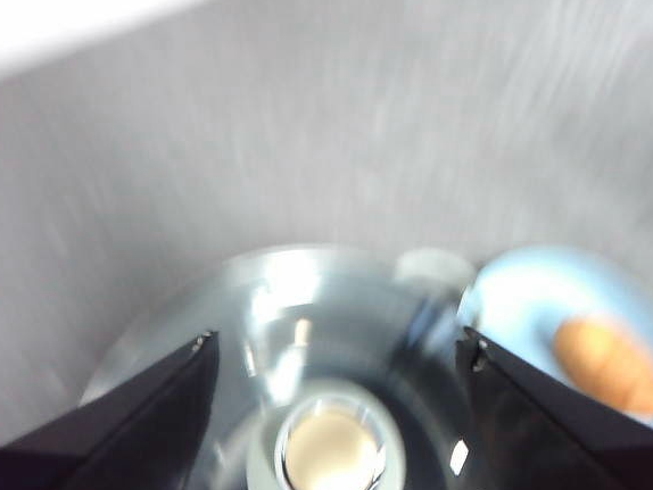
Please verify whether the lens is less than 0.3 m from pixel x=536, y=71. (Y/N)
N.
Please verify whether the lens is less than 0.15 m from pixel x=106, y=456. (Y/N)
Y.
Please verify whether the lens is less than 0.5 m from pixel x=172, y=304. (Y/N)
Y.
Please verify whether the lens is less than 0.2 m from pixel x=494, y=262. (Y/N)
N.
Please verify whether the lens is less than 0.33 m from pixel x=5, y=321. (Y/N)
N.
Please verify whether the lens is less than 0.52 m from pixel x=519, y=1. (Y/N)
N.
